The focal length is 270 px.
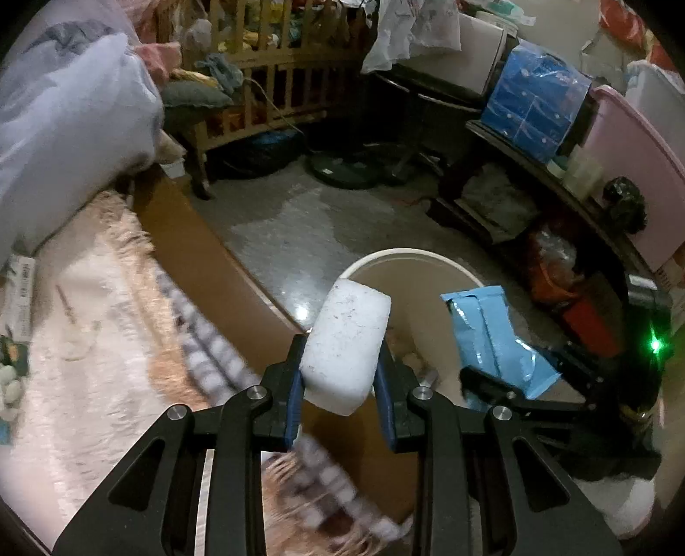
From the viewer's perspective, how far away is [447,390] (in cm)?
43.2

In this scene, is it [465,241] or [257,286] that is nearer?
[257,286]

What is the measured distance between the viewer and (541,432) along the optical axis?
0.097m

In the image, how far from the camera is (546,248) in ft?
2.447

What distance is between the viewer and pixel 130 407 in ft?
0.436

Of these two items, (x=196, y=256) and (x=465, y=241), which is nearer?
(x=196, y=256)

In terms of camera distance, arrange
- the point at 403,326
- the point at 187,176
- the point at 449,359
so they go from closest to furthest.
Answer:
the point at 449,359 < the point at 403,326 < the point at 187,176

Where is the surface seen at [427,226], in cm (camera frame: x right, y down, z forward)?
(33.5, -20.5, 100.1)

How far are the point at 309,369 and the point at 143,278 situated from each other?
0.187 metres

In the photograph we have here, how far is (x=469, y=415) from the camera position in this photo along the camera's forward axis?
0.070m

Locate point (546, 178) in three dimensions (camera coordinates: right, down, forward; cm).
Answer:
(61.4, -30.1, 58.5)

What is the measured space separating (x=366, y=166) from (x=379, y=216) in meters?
0.294

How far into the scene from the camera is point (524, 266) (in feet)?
2.689

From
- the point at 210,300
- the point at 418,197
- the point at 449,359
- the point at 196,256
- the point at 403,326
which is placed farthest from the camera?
the point at 418,197

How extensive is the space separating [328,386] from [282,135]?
1095mm

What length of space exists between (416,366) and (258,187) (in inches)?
34.35

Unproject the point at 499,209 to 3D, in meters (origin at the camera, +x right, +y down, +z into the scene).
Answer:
(0.551, -0.240, 0.796)

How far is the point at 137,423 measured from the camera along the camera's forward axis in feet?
0.418

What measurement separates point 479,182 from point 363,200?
18.10 inches

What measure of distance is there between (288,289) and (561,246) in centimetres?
96.1

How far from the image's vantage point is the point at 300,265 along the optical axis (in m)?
0.805

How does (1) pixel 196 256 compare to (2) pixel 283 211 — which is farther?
(2) pixel 283 211

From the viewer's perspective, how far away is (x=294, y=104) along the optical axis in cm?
90.3
